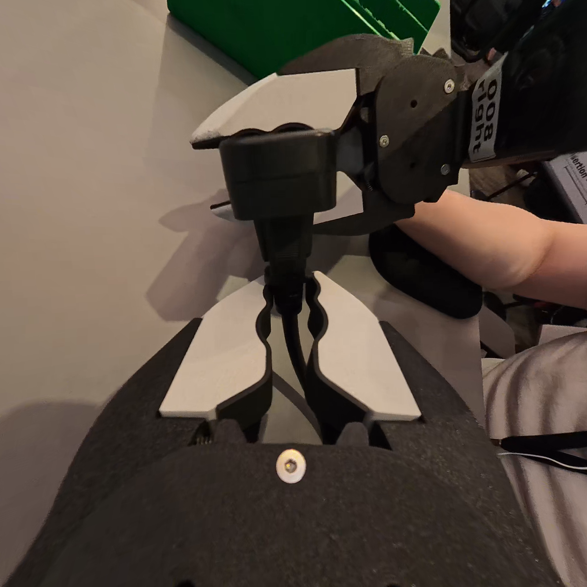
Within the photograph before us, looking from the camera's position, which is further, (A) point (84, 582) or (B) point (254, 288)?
(B) point (254, 288)

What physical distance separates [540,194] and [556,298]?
1.712 feet

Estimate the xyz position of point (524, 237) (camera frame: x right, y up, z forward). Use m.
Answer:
(0.258, 0.062, 0.276)

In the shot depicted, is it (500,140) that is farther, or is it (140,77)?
(140,77)

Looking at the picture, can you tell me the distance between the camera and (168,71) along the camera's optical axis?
0.777ft

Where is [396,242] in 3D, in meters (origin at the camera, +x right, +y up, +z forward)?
(0.121, 0.059, 0.289)

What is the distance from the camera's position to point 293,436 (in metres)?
0.190

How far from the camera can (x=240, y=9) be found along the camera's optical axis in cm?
23.6

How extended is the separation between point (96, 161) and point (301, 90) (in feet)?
0.537

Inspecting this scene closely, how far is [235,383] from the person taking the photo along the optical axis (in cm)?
7.0

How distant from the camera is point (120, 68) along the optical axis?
0.709 feet

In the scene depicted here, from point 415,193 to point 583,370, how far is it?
0.978ft

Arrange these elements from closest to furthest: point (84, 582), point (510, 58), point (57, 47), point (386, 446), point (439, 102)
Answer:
1. point (84, 582)
2. point (386, 446)
3. point (510, 58)
4. point (439, 102)
5. point (57, 47)

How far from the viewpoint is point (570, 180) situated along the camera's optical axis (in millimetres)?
562

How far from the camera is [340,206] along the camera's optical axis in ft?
0.496

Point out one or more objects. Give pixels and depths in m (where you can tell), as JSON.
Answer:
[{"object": "black strip", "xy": [278, 176], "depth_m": 0.079}, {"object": "green bin", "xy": [286, 28], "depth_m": 0.237}, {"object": "forearm", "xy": [492, 244], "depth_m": 0.273}, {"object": "cord", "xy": [293, 343]}]

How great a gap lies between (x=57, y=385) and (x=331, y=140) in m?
0.190

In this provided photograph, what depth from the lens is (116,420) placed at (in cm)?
6.0
